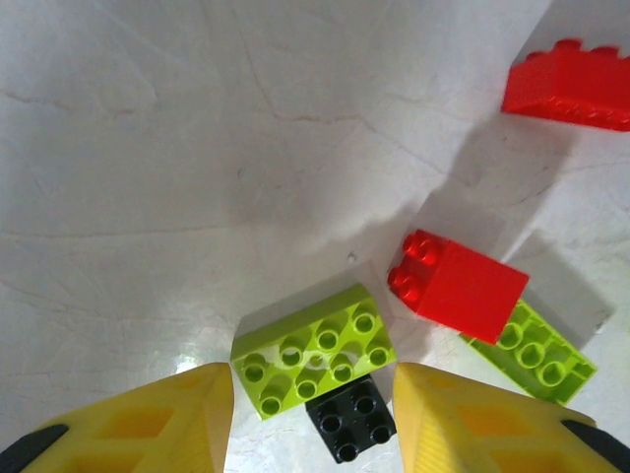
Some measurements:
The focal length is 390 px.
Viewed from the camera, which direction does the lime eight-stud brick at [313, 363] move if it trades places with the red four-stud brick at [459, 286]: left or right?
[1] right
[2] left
1
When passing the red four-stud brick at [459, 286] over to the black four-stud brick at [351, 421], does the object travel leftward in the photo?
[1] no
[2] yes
2
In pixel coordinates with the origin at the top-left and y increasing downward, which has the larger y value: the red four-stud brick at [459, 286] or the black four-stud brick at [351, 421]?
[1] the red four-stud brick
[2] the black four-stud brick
2
